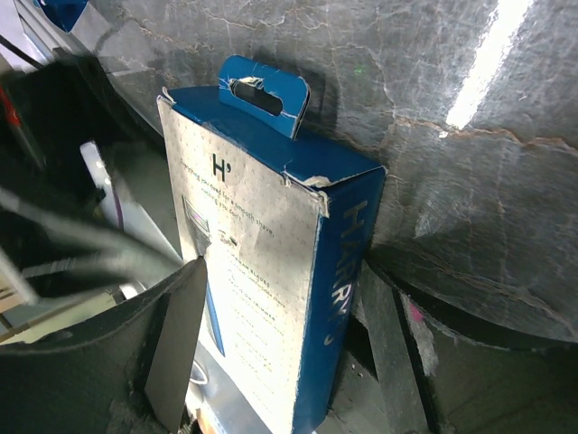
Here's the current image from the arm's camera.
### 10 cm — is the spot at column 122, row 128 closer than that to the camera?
No.

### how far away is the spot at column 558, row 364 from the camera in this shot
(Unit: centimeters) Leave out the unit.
4.4

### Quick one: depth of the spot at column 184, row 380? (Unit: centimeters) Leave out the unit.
11.7

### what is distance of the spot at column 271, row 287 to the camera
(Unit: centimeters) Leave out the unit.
14.8

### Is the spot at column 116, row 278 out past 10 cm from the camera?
Yes.

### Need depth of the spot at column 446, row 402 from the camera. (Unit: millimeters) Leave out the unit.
69

